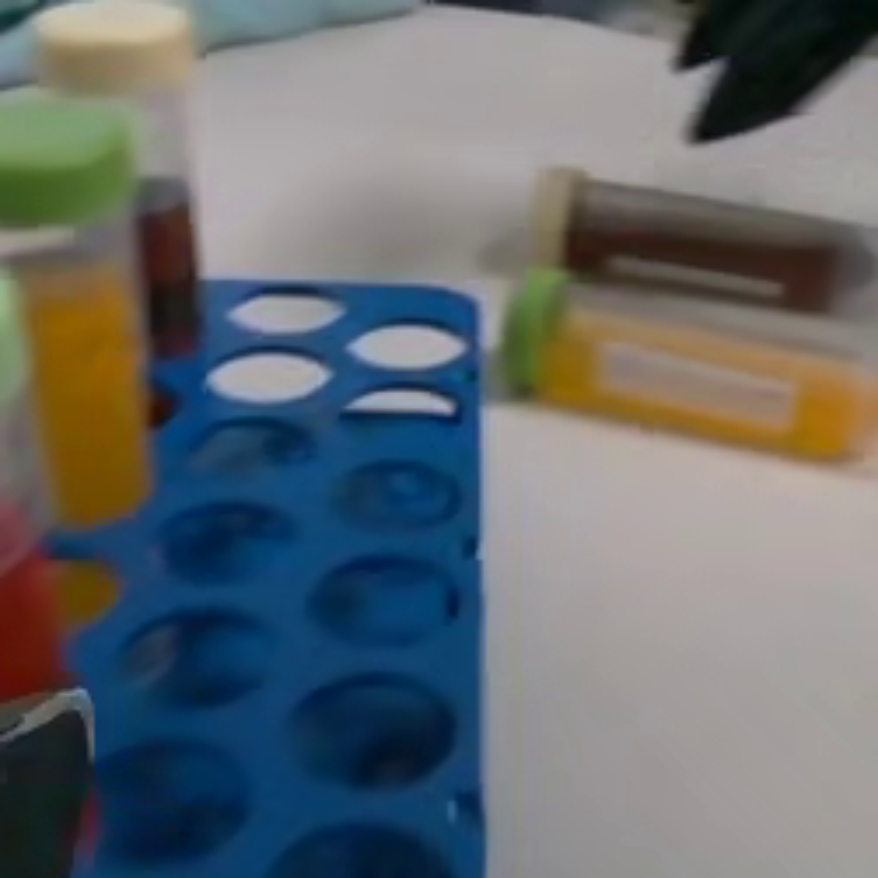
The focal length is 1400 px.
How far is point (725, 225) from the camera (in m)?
0.44
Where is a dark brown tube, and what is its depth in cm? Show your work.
Location: (606, 232)
Edge pixels: (693, 292), (711, 200)
Size in the image = √((711 - 693)² + (292 - 200)²) = 94 px
Real size ≈ 3.0 cm
Depth = focal length · real size / size in the image = 1400 · 3.0 / 94 = 44.7 cm
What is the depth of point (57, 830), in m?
0.10
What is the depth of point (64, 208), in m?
0.23
